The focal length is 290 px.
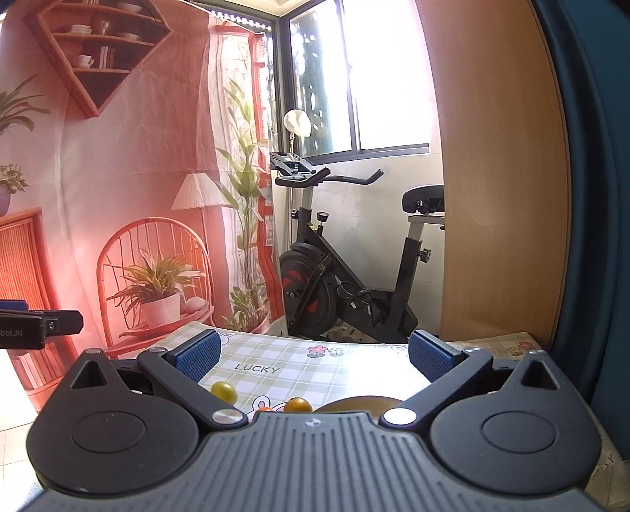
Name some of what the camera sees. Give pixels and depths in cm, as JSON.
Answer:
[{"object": "plate", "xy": [366, 403], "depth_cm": 39.5}, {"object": "yellow-green fruit", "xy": [223, 391], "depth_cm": 42.0}, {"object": "wooden panel", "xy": [496, 197], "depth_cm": 54.1}, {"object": "orange fruit", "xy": [297, 405], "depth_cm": 38.3}]

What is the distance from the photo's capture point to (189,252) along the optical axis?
2.953 feet

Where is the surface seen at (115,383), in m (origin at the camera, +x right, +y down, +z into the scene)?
(-0.052, 0.033, 0.060)

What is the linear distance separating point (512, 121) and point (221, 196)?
3.074 ft

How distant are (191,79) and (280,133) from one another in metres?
1.01

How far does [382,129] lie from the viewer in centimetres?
149.3

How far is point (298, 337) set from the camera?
154.7cm

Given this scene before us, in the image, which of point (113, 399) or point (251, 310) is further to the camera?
point (251, 310)

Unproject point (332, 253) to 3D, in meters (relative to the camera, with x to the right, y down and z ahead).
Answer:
(0.098, -0.029, 1.331)

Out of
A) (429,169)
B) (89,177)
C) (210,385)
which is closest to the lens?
(210,385)

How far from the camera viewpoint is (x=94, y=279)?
0.64m

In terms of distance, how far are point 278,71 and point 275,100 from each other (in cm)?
23.9

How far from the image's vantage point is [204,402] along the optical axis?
2.44 inches

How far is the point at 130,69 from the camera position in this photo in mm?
648

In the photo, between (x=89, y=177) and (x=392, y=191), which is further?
(x=392, y=191)

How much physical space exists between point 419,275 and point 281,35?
6.275ft

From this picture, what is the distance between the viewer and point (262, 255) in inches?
52.87

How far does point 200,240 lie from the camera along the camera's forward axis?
3.071 ft
